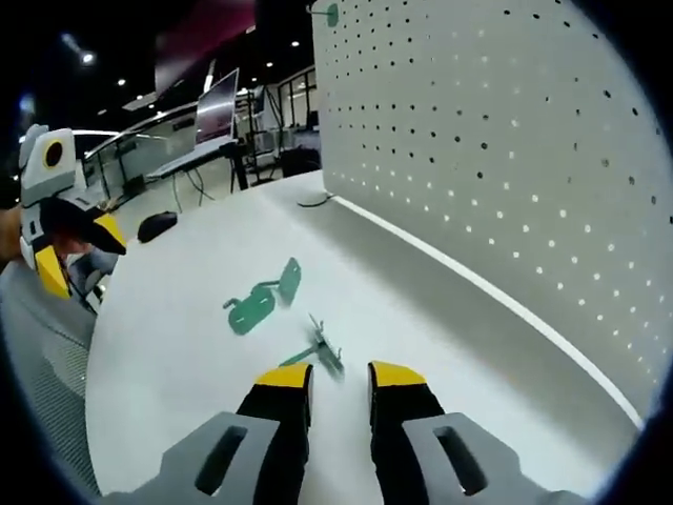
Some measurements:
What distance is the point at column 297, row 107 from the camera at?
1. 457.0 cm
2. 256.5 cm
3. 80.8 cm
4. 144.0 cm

1

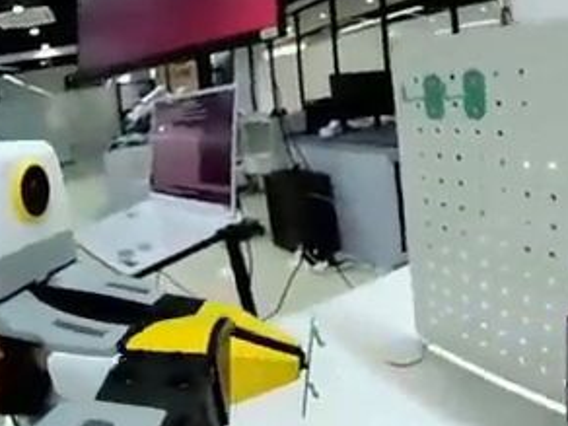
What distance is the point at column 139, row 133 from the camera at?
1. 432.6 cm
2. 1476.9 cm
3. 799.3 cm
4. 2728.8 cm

1

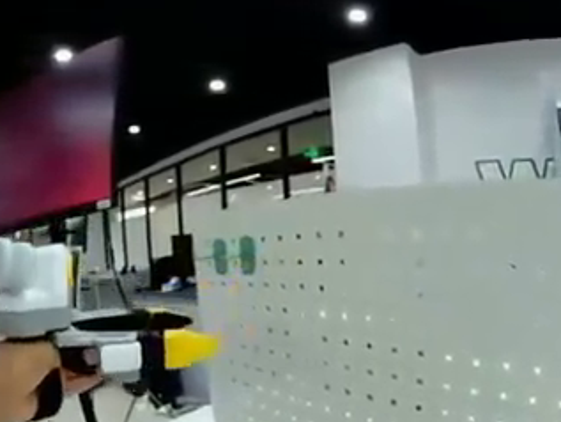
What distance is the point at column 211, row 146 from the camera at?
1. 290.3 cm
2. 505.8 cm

2

